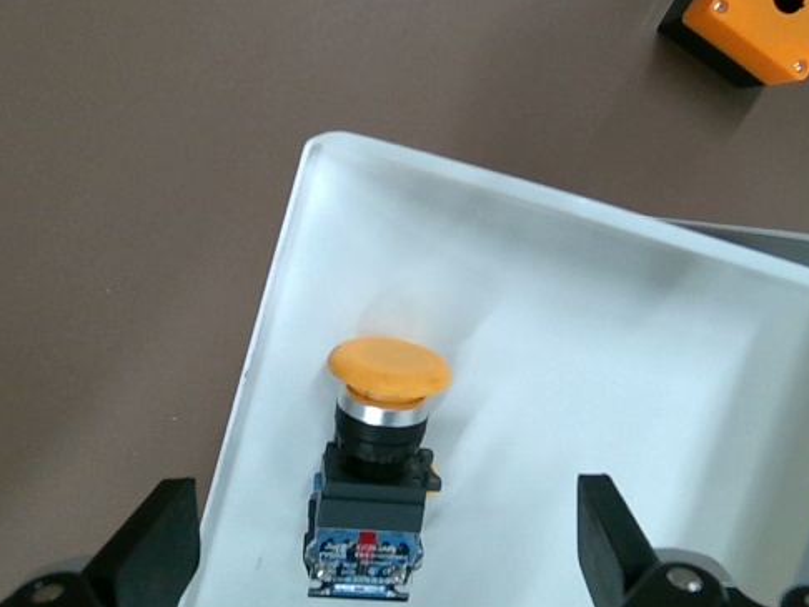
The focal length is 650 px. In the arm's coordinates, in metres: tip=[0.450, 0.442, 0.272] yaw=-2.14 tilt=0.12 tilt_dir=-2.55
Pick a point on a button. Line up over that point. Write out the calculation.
Button: pixel (377, 459)
Where the gripper would land: (382, 432)
Error right in the image ≈ -0.003 m
Error up in the image ≈ -0.009 m
Image right, in the arm's axes = (cos(yaw), sin(yaw)) = (cos(-2.14), sin(-2.14)) = (-0.539, -0.842)
Image up, in the arm's axes = (-sin(yaw), cos(yaw)) = (0.842, -0.539)
Move = error right * image right + error up * image up = -0.003 * (-0.539, -0.842) + (-0.009) * (0.842, -0.539) = (-0.006, 0.007) m
Goal = tip + move = (0.450, 0.442) + (-0.006, 0.007) = (0.444, 0.449) m
Length of the move = sqrt((-0.006)^2 + 0.007^2) = 0.009 m
Lined up already (within 0.02 m)? 0.009 < 0.02, so yes
